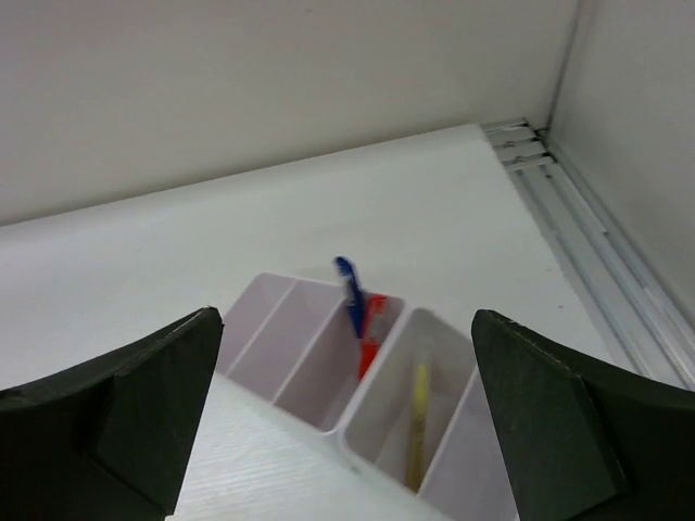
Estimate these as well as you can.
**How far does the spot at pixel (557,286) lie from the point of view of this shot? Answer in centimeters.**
Around 40.1 centimeters.

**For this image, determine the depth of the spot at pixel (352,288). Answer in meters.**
Around 0.282 meters.

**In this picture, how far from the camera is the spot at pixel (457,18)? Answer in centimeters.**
Around 44.0 centimeters.

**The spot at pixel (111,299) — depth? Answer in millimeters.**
Around 456 millimeters.

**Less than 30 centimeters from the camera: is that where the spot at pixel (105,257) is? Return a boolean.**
False

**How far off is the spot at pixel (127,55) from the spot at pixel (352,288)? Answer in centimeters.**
Around 33.0 centimeters.

